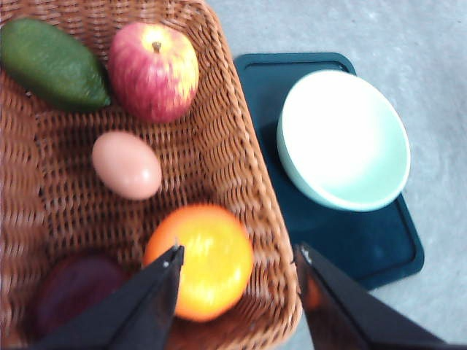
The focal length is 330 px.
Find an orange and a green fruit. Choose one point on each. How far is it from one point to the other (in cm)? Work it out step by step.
Orange: pixel (217, 260), depth ≈ 22.3 cm
Green fruit: pixel (42, 57), depth ≈ 23.4 cm
Difference in the image plane ≈ 18.7 cm
Depth difference = 23.4 − 22.3 = 1.1 cm
Straight-line distance = √(difference in the image plane² + depth difference²) = √(18.7² + 1.1²) = 18.7 cm
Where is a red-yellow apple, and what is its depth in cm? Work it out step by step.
Pixel: (153, 62)
Opposite edges: (149, 120), (156, 24)
Apparent size = √((156 − 149)² + (120 − 24)²) = 96 px
Actual size ≈ 7.6 cm
Distance from the camera = focal length × actual size / apparent size = 330 × 7.6 / 96 = 26.1 cm
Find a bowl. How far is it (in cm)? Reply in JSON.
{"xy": [344, 149], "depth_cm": 36.4}
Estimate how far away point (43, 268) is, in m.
0.23
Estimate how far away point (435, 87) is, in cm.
47.6
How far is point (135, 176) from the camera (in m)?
0.24
